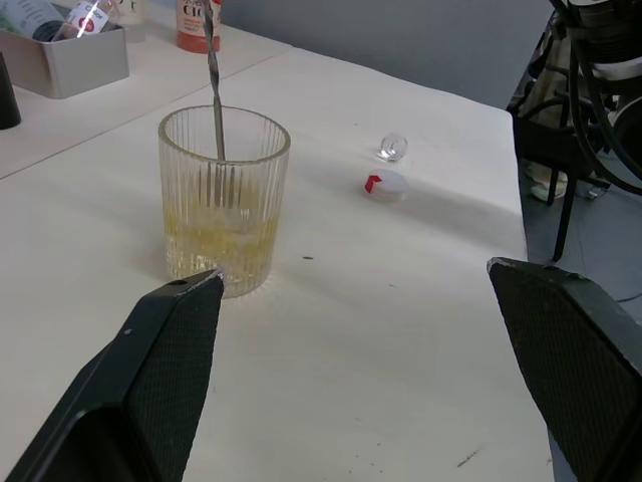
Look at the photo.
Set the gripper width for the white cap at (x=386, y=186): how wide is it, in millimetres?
about 39 mm
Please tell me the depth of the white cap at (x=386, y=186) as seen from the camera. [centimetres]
about 37.4 cm
